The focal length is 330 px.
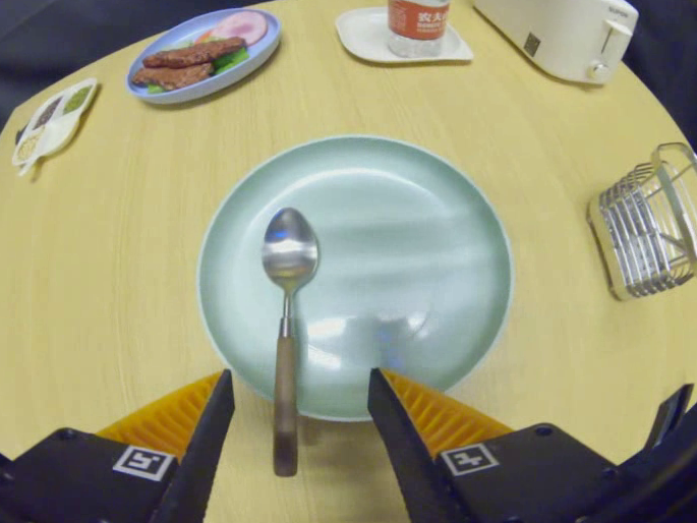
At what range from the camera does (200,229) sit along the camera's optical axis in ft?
0.800

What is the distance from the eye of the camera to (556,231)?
0.227 meters

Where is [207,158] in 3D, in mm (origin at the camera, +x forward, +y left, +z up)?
(264, 126, 107)

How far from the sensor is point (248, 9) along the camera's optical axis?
0.292m

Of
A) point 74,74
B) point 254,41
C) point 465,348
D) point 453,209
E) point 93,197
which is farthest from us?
point 74,74

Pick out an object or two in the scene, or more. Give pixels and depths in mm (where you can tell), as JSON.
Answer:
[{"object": "pale green plate", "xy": [436, 270], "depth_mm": 220}, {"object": "table", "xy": [99, 270], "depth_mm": 238}, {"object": "spoon", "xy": [286, 322], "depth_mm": 197}, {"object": "wire cutlery holder", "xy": [648, 230]}]

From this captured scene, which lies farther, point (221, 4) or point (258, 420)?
point (221, 4)

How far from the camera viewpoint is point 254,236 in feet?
0.749

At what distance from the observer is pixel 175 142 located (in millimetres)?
272

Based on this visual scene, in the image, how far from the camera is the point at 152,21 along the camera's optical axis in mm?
370

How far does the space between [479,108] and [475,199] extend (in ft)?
0.433

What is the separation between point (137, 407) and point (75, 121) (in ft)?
1.327

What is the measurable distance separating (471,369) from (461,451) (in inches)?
4.59

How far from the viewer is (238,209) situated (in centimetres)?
22.1

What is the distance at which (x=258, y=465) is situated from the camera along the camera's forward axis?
18.8cm

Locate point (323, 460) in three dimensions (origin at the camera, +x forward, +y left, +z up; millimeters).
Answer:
(189, 11, -161)

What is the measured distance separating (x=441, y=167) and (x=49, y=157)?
49.0 centimetres

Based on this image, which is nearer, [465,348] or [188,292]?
[465,348]
